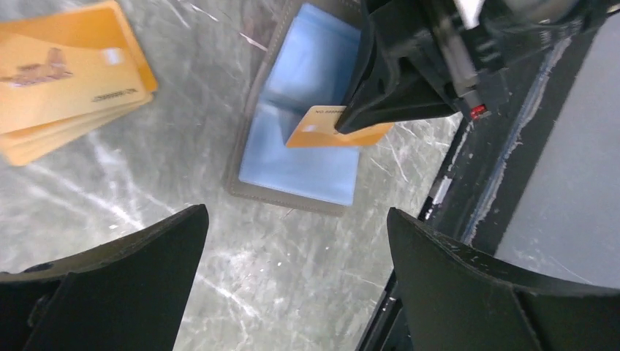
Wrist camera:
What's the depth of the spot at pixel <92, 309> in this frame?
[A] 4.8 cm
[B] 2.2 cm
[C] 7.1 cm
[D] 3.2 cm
[C] 7.1 cm
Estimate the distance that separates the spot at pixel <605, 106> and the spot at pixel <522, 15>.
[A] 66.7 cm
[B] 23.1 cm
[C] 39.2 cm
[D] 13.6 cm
[C] 39.2 cm
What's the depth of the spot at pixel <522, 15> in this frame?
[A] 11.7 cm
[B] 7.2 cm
[A] 11.7 cm
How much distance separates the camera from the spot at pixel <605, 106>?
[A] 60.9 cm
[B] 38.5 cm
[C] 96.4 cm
[B] 38.5 cm
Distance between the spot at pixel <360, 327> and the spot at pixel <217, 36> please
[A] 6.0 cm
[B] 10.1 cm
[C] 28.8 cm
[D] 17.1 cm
[C] 28.8 cm
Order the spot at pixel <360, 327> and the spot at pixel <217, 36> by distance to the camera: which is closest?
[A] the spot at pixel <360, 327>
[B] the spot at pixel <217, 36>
[B] the spot at pixel <217, 36>
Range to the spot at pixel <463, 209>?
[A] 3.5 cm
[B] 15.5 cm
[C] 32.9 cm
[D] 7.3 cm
[C] 32.9 cm
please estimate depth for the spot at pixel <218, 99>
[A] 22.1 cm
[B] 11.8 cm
[A] 22.1 cm
